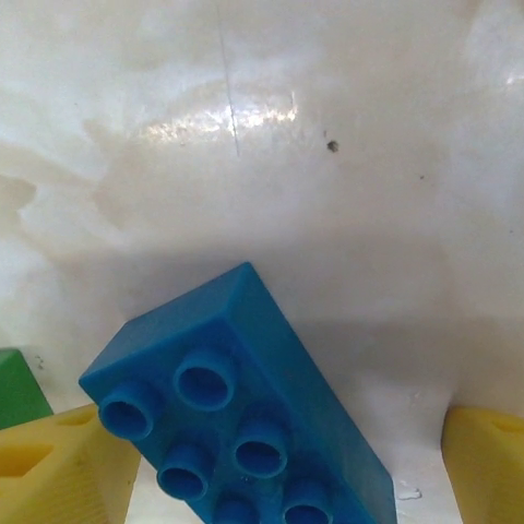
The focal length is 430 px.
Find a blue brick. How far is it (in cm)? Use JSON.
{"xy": [206, 381], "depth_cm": 7.0}
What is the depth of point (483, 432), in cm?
7.7
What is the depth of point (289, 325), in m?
0.09
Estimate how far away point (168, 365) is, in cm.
7.1
